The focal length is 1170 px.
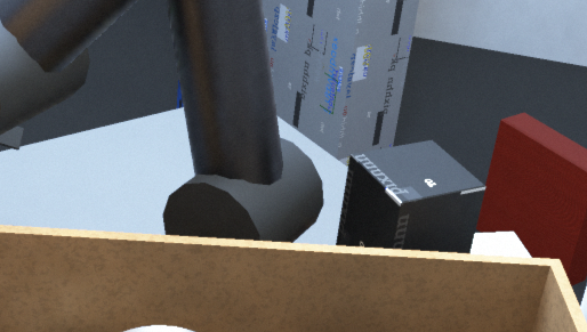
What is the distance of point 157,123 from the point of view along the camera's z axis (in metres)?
1.248

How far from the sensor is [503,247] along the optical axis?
3.069 feet

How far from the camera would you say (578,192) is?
8.487ft

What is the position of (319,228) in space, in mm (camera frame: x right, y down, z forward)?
(24, 60, 1107)

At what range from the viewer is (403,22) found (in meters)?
2.910

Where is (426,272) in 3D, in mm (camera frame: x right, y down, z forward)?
(89, 71, 783)

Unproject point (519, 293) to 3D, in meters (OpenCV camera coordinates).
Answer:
(0.154, 0.087, 0.797)

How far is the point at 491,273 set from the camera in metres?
0.787

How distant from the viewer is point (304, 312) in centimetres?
79.5

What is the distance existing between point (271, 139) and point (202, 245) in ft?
0.345

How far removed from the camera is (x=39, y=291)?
774 mm

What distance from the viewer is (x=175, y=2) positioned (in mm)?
783

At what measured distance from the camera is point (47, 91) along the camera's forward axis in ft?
2.603
